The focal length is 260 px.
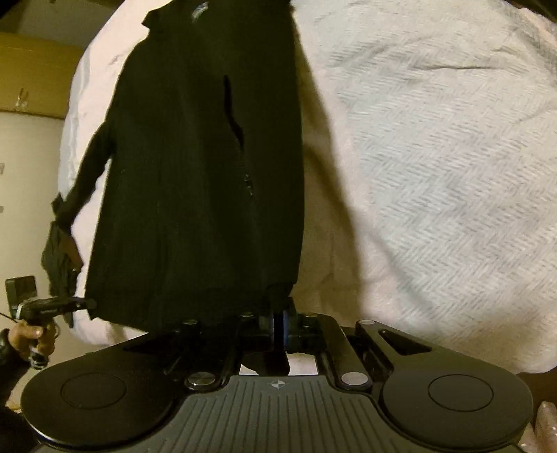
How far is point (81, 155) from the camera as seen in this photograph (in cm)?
67.8

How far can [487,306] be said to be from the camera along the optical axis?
0.137 metres

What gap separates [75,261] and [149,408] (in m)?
0.843

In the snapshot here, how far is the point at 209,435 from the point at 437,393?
5.2 cm

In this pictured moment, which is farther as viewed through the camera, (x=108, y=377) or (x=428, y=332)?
(x=428, y=332)

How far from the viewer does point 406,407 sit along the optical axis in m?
0.043

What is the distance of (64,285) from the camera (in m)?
0.656

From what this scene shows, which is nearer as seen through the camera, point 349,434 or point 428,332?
point 349,434

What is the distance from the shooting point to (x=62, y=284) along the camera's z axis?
2.163 ft

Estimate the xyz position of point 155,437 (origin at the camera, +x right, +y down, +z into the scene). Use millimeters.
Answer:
(-24, 39, 38)

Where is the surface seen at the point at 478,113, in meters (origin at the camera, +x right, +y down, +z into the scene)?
(0.153, -0.097, 0.129)

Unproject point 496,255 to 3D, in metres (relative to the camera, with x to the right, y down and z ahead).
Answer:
(0.157, 0.008, 0.132)

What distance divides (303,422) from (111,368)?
5.0cm

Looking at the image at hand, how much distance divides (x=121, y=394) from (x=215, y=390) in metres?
0.024

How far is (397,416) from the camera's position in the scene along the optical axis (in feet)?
0.136

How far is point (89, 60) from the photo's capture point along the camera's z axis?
2.375ft

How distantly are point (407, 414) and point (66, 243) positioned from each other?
92.9 cm

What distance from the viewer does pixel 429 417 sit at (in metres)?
0.039

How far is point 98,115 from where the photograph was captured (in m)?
0.603

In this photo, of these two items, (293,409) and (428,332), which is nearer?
(293,409)

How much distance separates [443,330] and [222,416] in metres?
0.182
